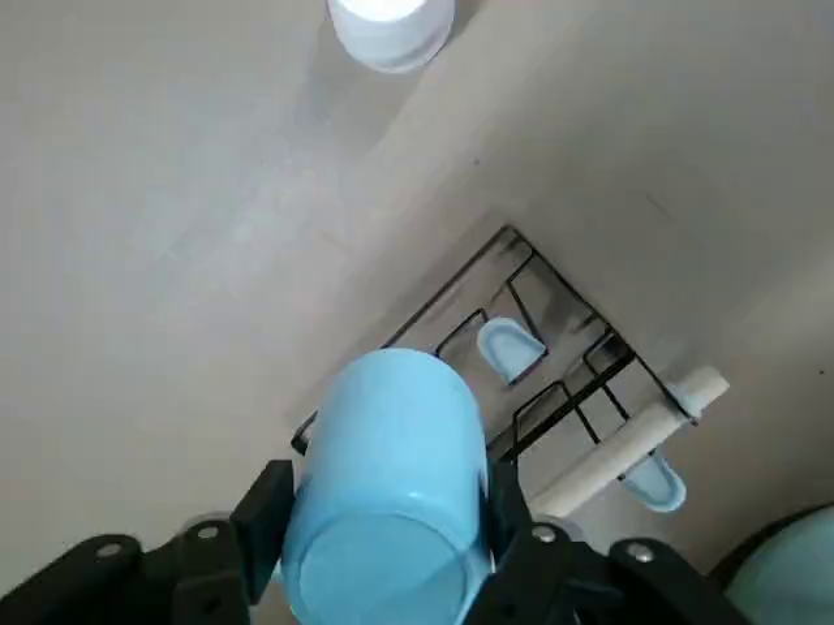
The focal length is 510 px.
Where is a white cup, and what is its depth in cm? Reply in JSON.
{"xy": [392, 35], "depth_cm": 26.6}
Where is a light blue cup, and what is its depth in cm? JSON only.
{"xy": [383, 546], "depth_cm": 12.3}
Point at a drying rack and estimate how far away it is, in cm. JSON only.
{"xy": [613, 344], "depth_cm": 36.7}
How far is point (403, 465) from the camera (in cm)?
13.3
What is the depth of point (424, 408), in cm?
15.7
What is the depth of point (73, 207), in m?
0.340
